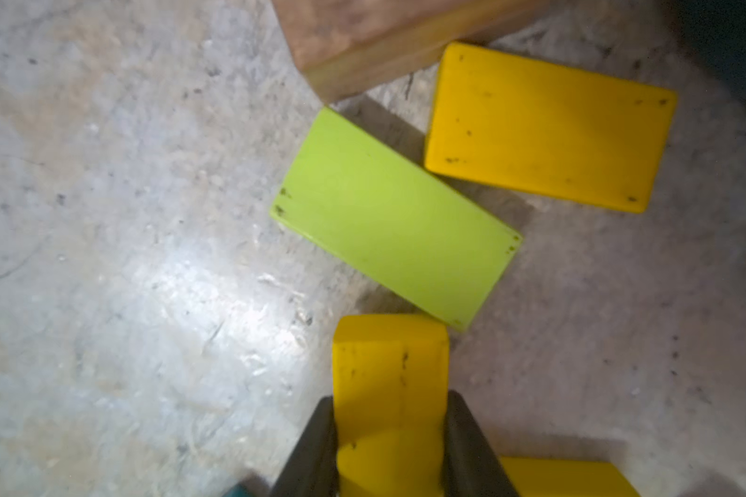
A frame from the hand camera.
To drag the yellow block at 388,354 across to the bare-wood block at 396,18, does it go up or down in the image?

Up

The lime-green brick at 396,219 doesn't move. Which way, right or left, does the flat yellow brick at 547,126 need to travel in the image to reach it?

Left

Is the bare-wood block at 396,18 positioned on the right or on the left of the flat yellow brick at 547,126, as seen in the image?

Left

